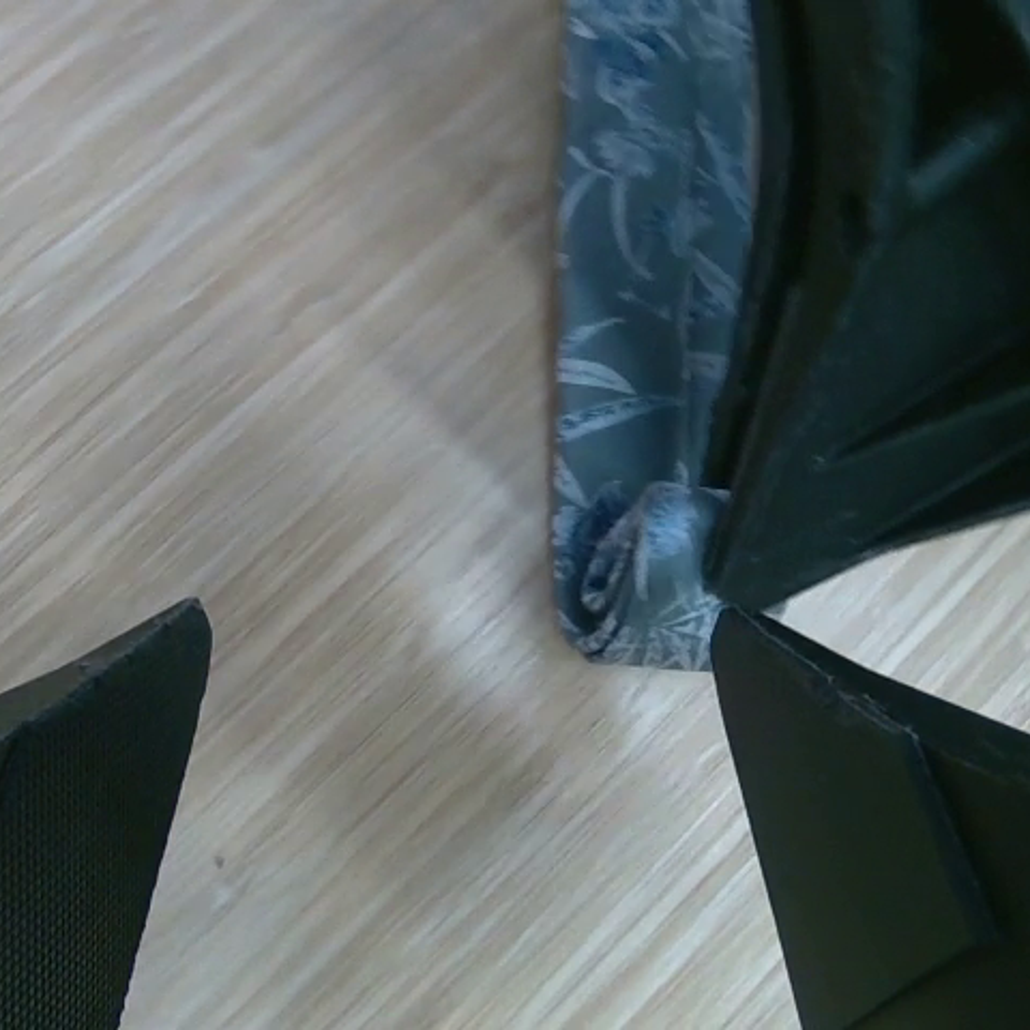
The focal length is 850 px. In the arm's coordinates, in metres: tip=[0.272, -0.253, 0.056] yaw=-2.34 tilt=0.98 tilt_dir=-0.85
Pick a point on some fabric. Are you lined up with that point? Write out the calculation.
Fabric: pixel (653, 194)
Spot straight below the gripper: (449, 617)
Offset right in the picture ~ 0.045 m
Offset up in the picture ~ 0.095 m
Picture right, in the arm's axes = (cos(yaw), sin(yaw)) = (cos(-2.34), sin(-2.34)) = (-0.696, -0.718)
Picture up, in the arm's axes = (-sin(yaw), cos(yaw)) = (0.718, -0.696)
Move = offset right * picture right + offset up * picture up = 0.045 * (-0.696, -0.718) + 0.095 * (0.718, -0.696) = (0.037, -0.098) m
New position = tip + move = (0.272, -0.253) + (0.037, -0.098) = (0.309, -0.351) m
Length of the move = sqrt(0.037**2 + (-0.098)**2) = 0.105 m
Lined up (within 0.02 m)? 0.105 >= 0.02, so no
